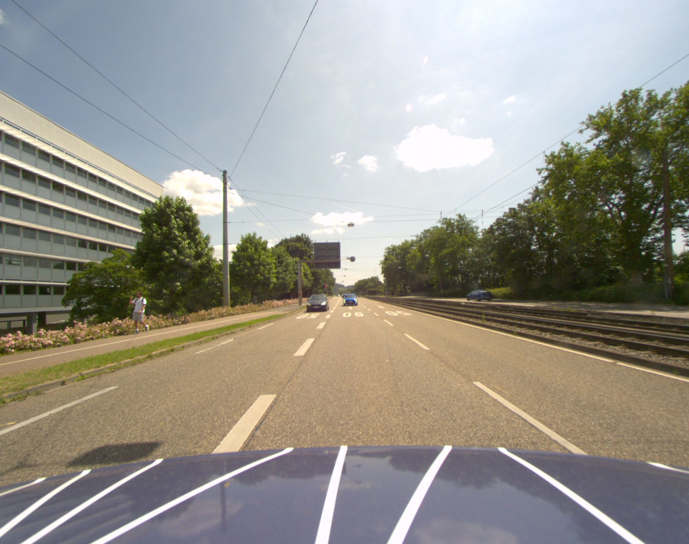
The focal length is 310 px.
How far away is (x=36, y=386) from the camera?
5814 millimetres

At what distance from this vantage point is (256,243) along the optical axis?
1208 inches

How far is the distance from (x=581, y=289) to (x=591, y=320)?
2554 cm

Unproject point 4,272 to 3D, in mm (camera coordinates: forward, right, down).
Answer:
(34211, -37686, 165)

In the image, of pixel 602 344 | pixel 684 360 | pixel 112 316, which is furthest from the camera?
pixel 112 316

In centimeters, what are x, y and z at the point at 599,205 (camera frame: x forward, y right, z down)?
(2770, 2257, -579)

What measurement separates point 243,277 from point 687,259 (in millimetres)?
40297

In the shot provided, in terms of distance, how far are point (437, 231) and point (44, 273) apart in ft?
226

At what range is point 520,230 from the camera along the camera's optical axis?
38617mm

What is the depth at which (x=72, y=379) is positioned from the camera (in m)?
6.22

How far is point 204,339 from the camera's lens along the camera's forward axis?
36.6ft

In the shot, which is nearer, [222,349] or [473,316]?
[222,349]

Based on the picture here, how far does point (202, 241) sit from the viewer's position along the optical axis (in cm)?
1898

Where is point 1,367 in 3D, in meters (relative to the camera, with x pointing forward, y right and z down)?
(7.87, -8.95, 2.49)

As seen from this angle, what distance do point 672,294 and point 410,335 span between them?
23.8 m

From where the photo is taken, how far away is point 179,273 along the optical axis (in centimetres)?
1783

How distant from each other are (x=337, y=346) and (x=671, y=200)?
30382 mm

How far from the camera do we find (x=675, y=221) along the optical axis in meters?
23.2

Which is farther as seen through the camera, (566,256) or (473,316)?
(566,256)

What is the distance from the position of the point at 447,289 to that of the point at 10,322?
83.6 meters

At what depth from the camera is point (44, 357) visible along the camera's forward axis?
898cm

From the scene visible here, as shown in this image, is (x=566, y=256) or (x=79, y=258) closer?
(x=566, y=256)

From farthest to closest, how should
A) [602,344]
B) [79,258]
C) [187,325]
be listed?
[79,258] > [187,325] > [602,344]
